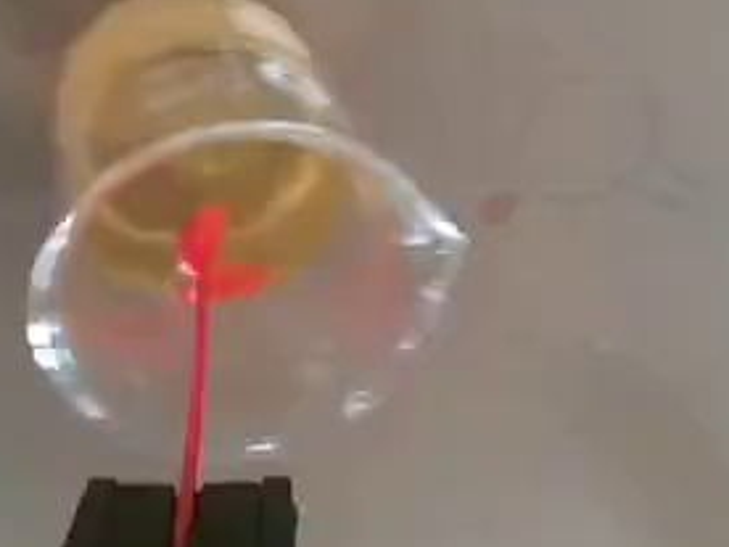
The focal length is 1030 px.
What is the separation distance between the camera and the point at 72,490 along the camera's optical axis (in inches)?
13.18

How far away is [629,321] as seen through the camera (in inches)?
13.78

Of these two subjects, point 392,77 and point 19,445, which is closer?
point 392,77

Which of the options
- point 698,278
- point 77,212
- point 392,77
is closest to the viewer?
point 77,212

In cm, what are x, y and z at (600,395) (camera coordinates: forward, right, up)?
(36.6, 8.0, -4.1)

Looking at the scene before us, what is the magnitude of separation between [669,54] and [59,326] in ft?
0.64

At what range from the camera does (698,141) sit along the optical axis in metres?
0.32

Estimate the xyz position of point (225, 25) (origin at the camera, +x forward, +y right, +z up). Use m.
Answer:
(0.227, -0.032, 0.056)

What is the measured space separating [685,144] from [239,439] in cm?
17.5

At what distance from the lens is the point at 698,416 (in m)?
0.38

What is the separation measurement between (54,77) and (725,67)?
0.624 ft

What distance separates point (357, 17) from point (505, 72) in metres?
0.05

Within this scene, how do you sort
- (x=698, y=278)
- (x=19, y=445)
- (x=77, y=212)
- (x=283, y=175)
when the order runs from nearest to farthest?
1. (x=77, y=212)
2. (x=283, y=175)
3. (x=19, y=445)
4. (x=698, y=278)

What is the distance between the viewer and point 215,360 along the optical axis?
0.752ft

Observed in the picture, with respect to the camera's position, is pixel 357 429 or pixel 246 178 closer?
pixel 246 178

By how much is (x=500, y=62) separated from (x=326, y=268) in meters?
0.09

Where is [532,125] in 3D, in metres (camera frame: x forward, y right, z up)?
(0.299, 0.048, 0.043)

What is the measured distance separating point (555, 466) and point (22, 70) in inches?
9.27

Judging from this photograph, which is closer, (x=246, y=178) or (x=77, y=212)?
(x=77, y=212)

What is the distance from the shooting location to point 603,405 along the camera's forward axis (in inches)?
14.56

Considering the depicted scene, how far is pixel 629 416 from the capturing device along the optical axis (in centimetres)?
37.5

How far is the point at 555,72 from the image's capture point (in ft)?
0.96

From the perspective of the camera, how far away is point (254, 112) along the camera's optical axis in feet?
0.62
